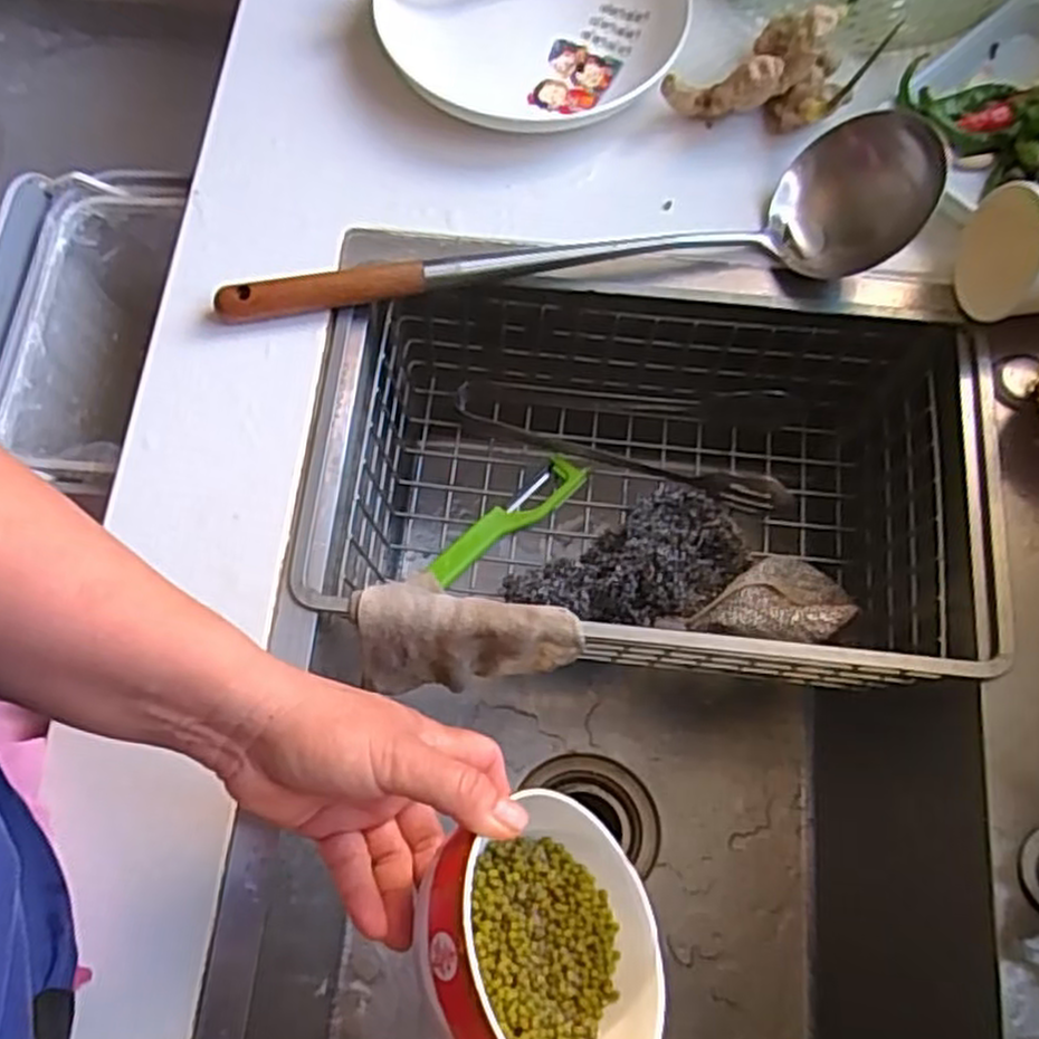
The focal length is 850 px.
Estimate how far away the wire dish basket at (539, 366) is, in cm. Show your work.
Edge pixels: (302, 474), (1005, 531)
Actual size: about 43.9 cm
Apparent size = sqrt((1005 - 302)^2 + (531 - 474)^2) = 705 px
Distance from the camera = focal length * actual size / apparent size = 850 * 43.9 / 705 = 52.9 cm
